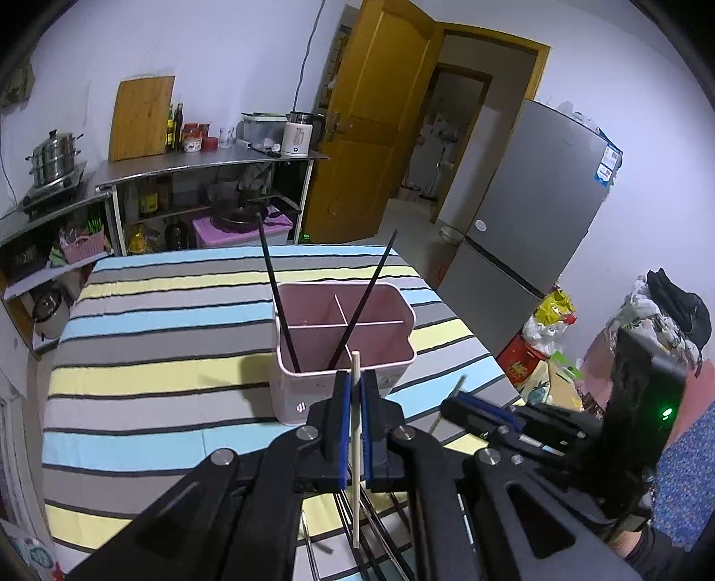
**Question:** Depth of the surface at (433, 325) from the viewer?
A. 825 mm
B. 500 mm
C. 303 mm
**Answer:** B

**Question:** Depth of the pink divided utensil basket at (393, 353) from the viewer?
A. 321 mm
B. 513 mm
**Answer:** A

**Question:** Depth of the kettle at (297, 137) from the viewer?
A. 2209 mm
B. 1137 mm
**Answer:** B

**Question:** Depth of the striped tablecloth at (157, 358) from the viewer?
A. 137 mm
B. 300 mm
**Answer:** B

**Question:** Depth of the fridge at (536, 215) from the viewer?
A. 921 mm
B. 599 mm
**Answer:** A

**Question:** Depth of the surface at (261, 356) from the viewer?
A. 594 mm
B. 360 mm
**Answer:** B

